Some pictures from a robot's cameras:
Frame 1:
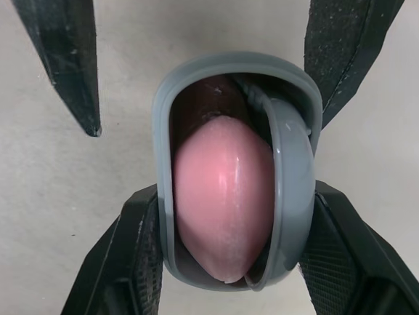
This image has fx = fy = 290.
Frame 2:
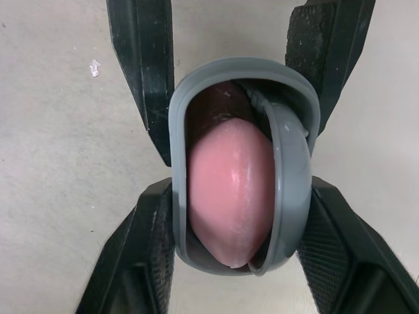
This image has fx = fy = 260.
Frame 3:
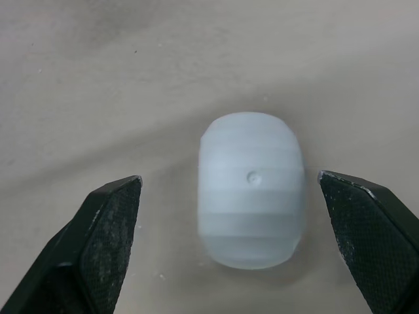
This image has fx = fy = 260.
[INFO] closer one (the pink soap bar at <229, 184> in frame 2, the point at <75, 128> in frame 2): The pink soap bar at <229, 184> in frame 2.
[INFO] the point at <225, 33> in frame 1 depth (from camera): 14.3 cm.
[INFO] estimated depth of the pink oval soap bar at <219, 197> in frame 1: 6.3 cm.
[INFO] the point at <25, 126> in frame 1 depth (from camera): 12.9 cm.
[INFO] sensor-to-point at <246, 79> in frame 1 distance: 7.6 cm.
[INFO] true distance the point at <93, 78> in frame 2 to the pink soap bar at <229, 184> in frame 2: 10.6 cm.
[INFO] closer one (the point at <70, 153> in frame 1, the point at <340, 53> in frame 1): The point at <340, 53> in frame 1.
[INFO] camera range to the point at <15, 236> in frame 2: 13.5 cm.
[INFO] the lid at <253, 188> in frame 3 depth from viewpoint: 8.6 cm.
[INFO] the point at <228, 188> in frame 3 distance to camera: 8.8 cm.
